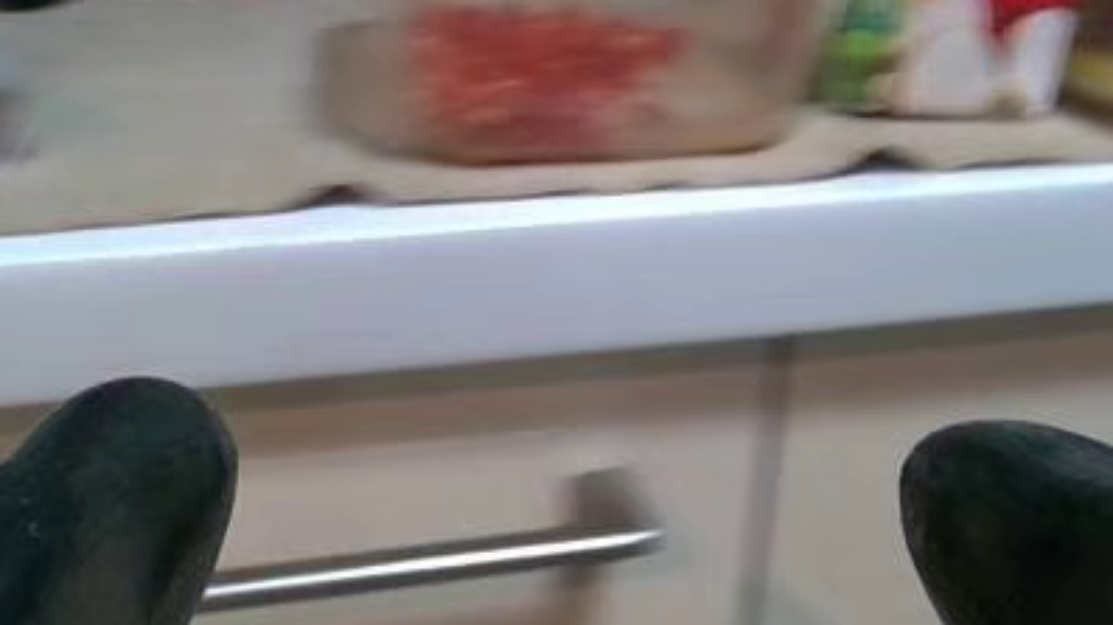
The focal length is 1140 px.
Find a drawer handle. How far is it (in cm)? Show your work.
Position in the image: (615, 525)
Endpoints: (257, 607), (645, 506)
Size in the image = sqrt((645 - 257)^2 + (607 - 506)^2) = 401 px
Physical size: about 11.1 cm
Depth = focal length * physical size / size in the image = 1140 * 11.1 / 401 = 31.6 cm
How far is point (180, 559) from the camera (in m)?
0.091
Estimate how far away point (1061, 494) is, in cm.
8.2
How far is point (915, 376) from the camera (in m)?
0.323
